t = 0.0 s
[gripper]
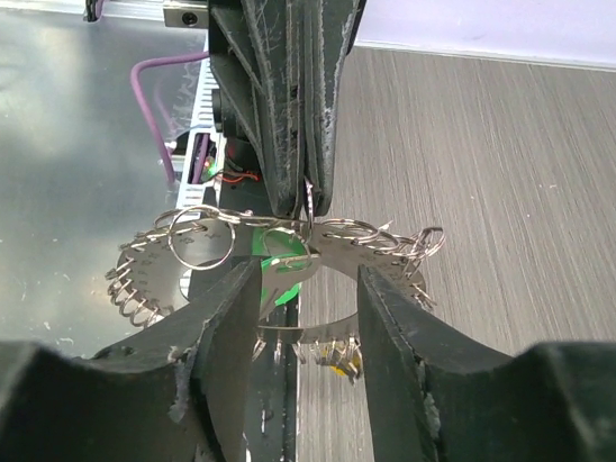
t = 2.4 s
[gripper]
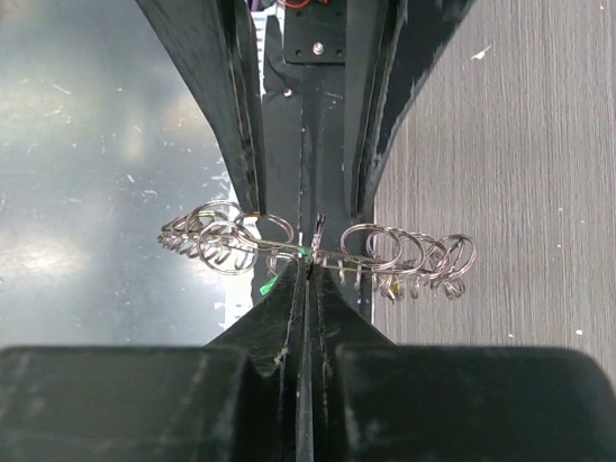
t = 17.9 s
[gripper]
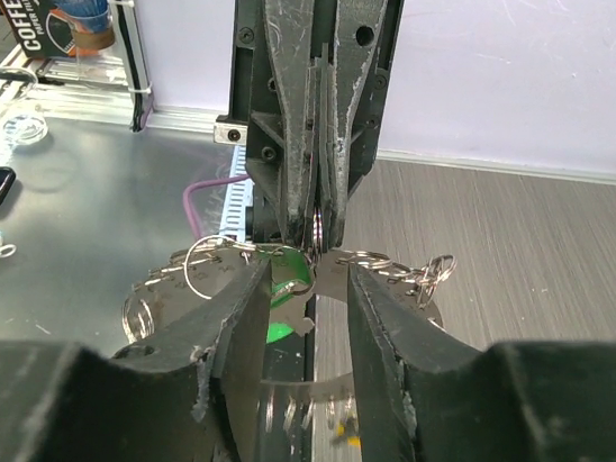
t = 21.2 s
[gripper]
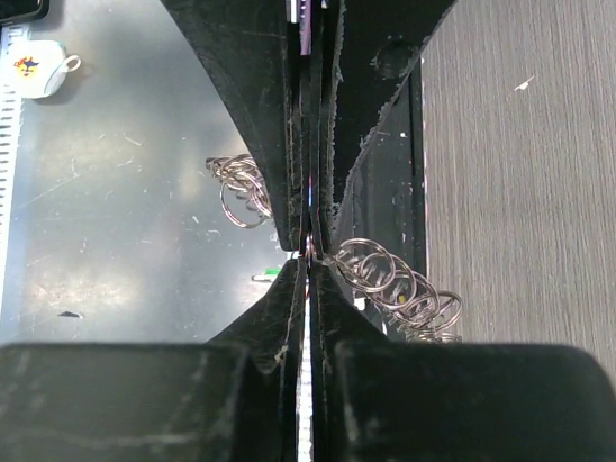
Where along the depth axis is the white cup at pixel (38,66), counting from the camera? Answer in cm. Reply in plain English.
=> About 49.5 cm from the camera.
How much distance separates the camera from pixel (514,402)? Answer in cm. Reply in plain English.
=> 3.2 cm or so.
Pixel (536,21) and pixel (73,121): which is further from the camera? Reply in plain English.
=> Pixel (73,121).
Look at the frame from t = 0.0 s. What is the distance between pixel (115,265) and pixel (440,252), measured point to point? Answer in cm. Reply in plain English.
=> Around 35.5 cm, point to point.
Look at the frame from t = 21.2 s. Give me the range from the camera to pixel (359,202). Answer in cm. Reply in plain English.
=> 44.5 cm or so.
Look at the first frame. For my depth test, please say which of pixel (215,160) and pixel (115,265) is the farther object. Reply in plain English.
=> My answer is pixel (215,160).
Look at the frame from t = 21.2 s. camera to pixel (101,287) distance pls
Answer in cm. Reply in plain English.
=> 48.0 cm.
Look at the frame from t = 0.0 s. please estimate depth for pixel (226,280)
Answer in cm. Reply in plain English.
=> Pixel (226,280) sits about 12.3 cm away.
